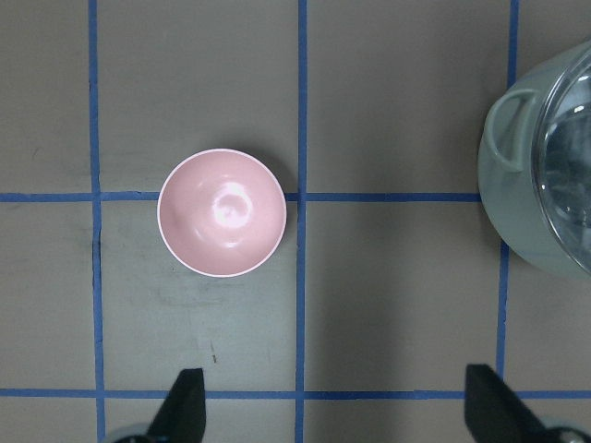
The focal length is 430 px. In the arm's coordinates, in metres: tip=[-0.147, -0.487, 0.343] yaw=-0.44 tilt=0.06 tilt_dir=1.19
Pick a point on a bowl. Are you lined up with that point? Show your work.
Bowl: pixel (223, 212)
Spot straight below the gripper: (309, 257)
Offset right in the image ≈ -0.099 m
Offset up in the image ≈ 0.054 m
Image right, in the arm's axes = (cos(yaw), sin(yaw)) = (cos(-0.44), sin(-0.44)) = (0.905, -0.426)
Image up, in the arm's axes = (-sin(yaw), cos(yaw)) = (0.426, 0.905)
Move = offset right * image right + offset up * image up = -0.099 * (0.905, -0.426) + 0.054 * (0.426, 0.905) = (-0.067, 0.091) m
New position = tip + move = (-0.147, -0.487) + (-0.067, 0.091) = (-0.214, -0.396) m
Length of the move = sqrt((-0.067)^2 + 0.091^2) = 0.113 m
Lined up (within 0.02 m)? 0.113 >= 0.02, so no
